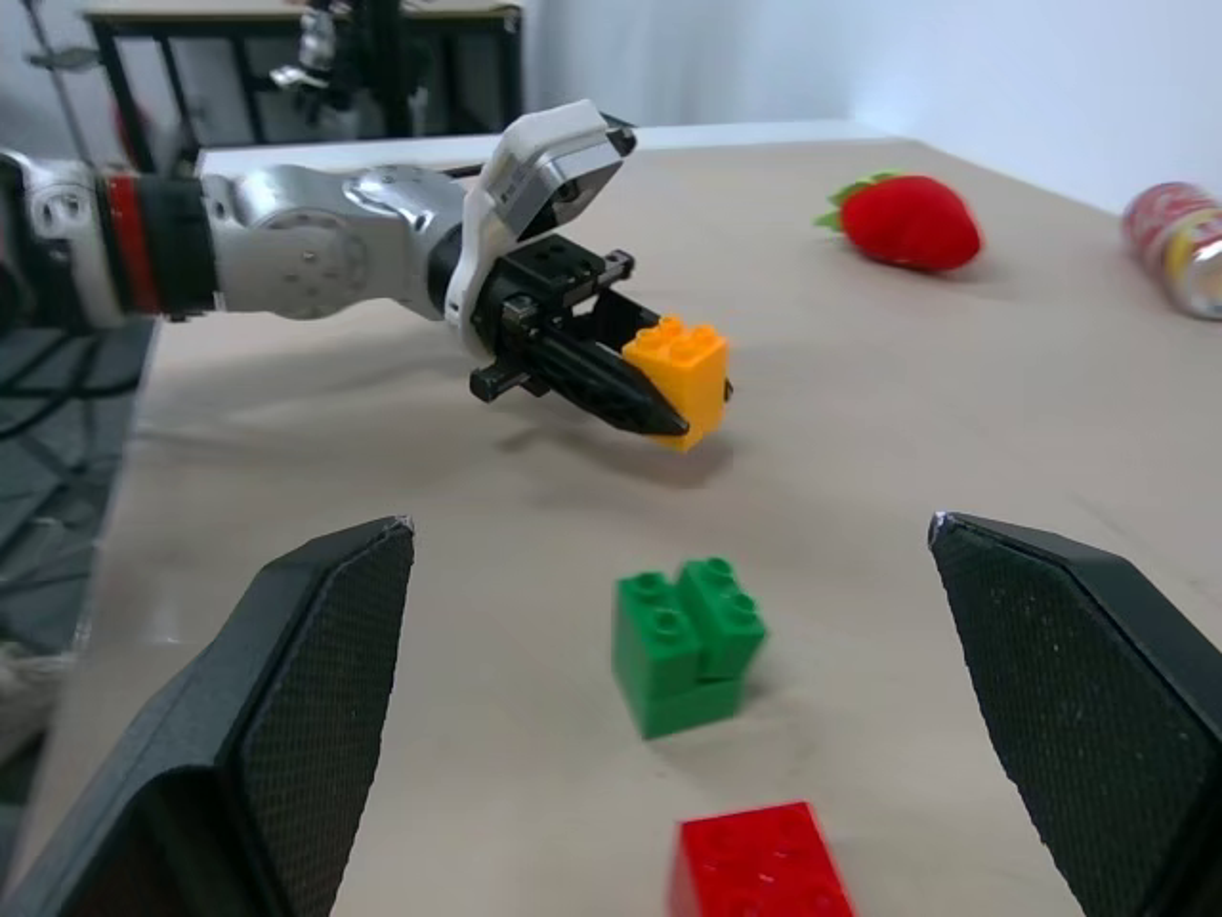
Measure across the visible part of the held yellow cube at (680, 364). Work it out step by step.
Physical span ~ 5.0 cm
Opposite edges: (664, 318), (706, 435)
Span in pixels = sqrt((706 - 664)**2 + (435 - 318)**2) = 124 px
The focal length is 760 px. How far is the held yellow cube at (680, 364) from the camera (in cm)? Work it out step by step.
Distance = focal length * physical span / span in pixels = 760 * 5.0 / 124 = 30.6 cm
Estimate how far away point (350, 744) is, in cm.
7.6
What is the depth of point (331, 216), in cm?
31.8
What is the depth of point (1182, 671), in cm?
6.2
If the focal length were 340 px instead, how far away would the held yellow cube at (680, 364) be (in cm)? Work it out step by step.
Distance = focal length * physical span / span in pixels = 340 * 5.0 / 124 = 13.7 cm
